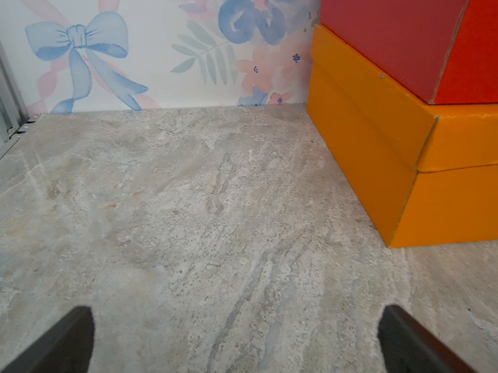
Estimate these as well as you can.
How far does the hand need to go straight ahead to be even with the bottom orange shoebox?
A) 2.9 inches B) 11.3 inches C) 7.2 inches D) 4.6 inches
D)
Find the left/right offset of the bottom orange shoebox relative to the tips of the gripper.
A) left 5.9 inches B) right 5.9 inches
B)
